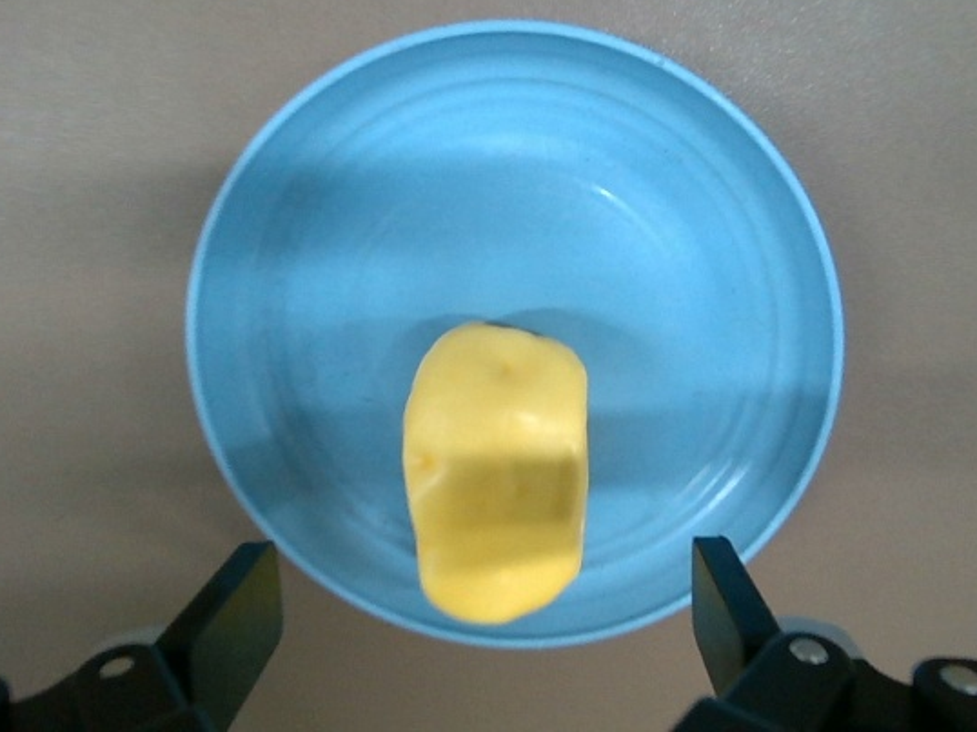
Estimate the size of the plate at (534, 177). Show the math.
Actual span ≈ 19.5 cm
Edges: (187, 334), (841, 334)
Span in pixels = 841 − 187 = 654 px
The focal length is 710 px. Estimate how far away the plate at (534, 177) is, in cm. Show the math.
Distance = focal length × actual span ÷ span in pixels = 710 × 19.5 ÷ 654 = 21.2 cm
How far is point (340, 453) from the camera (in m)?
0.238
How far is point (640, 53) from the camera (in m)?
0.192
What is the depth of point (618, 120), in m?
0.206
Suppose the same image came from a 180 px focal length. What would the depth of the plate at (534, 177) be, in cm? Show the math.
Distance = focal length × actual span ÷ span in pixels = 180 × 19.5 ÷ 654 = 5.4 cm
